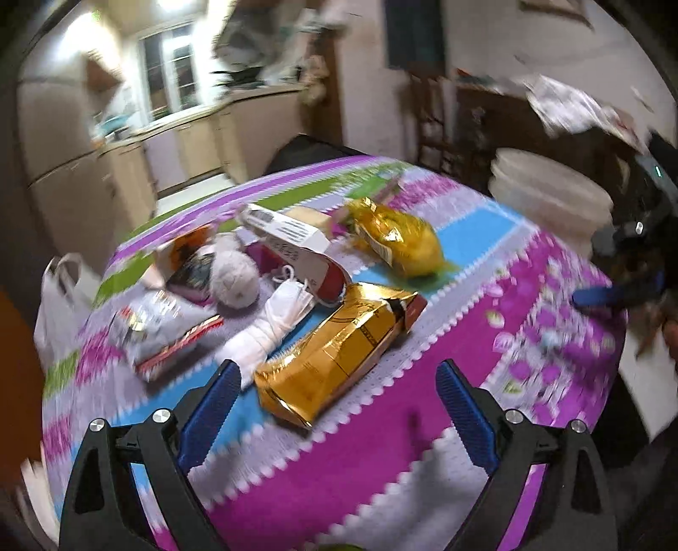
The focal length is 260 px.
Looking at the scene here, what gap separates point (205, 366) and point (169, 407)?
3.9cm

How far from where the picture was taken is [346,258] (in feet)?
0.745

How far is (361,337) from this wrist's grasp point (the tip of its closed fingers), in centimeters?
1.7

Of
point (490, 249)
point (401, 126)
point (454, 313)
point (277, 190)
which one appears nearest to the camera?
point (454, 313)

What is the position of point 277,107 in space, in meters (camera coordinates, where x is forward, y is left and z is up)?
(1.298, 0.372, 1.111)

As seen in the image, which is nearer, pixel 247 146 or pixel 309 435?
pixel 309 435

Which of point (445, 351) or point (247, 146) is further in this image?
point (247, 146)

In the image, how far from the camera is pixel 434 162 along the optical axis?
68.42 inches

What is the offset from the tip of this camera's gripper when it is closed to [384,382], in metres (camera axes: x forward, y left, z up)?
(0.008, -0.026, -0.019)

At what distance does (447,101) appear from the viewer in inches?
61.77

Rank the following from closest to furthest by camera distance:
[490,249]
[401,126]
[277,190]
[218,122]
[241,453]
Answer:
1. [241,453]
2. [490,249]
3. [277,190]
4. [401,126]
5. [218,122]

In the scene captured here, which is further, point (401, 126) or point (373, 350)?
point (401, 126)

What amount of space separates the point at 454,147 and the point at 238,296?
58.03 inches

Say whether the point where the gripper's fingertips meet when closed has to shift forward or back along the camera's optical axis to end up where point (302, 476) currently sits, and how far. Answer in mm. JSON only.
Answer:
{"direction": "back", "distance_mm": 28}

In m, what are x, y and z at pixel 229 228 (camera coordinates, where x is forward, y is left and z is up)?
(0.297, 0.134, 0.073)

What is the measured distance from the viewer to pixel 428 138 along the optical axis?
4.313ft

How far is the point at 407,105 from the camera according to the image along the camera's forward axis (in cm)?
144.2

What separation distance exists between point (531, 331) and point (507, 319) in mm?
22

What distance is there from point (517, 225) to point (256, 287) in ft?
0.995

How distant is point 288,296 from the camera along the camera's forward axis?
174 mm

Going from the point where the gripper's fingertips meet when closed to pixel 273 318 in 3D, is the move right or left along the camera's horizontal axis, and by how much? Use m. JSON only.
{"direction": "left", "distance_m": 0.041}

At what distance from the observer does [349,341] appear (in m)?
0.134

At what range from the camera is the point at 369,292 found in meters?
0.156

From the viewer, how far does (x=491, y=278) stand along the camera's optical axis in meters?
0.194

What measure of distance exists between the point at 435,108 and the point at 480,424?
75.76 inches

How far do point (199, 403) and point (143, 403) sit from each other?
11.1 centimetres

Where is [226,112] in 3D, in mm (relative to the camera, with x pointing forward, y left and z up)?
(1389, 778, 1225)
